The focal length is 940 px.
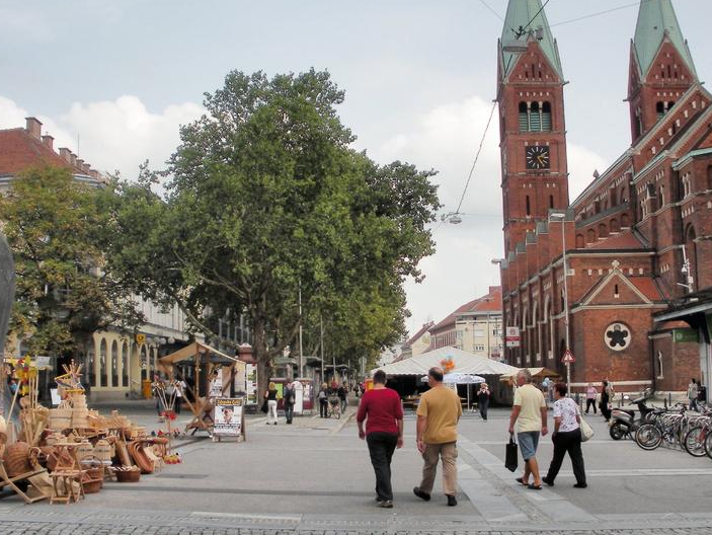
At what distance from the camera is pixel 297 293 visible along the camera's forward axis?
143 feet

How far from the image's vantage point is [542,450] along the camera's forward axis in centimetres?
2019

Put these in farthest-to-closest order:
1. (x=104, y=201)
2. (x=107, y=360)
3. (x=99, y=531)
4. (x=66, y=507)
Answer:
1. (x=107, y=360)
2. (x=104, y=201)
3. (x=66, y=507)
4. (x=99, y=531)

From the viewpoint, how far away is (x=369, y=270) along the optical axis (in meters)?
41.6

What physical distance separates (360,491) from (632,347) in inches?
1975

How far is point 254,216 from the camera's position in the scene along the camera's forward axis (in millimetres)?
41626

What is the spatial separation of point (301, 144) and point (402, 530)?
35.2 m

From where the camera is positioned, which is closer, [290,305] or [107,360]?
[290,305]

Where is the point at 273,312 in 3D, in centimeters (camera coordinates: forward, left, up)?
(4623, 401, -220)

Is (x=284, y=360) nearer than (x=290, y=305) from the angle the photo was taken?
No

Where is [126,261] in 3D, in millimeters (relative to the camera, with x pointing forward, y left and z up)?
(41944, 10188, 250)

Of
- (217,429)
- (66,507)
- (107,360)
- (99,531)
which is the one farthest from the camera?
(107,360)

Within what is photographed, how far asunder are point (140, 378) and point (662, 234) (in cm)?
3741

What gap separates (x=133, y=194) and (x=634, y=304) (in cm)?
3305

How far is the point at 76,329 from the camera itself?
150 ft

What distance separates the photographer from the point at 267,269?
4139 cm

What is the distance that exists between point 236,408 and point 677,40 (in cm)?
6691

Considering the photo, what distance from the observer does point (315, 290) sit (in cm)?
4096

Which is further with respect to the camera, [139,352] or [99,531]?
[139,352]

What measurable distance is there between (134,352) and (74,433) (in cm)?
5364

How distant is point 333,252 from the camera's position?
1562 inches

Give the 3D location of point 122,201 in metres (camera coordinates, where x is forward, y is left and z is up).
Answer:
(43.41, 10.75, 3.05)

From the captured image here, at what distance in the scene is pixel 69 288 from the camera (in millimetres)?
43908
